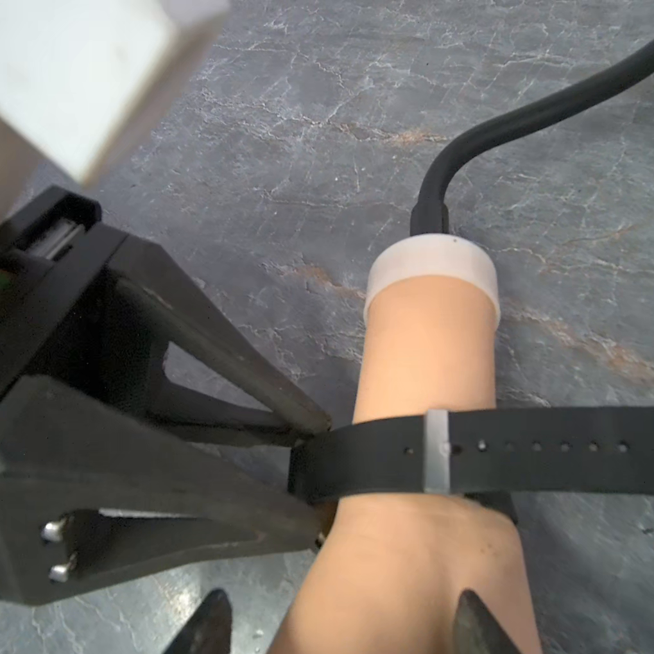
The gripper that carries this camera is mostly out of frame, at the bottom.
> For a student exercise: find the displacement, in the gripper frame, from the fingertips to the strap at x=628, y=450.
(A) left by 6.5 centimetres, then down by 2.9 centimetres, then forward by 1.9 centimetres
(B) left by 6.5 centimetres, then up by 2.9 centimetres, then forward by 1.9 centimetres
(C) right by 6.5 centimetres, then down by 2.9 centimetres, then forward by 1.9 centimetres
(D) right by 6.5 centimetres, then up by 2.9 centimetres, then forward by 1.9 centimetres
D
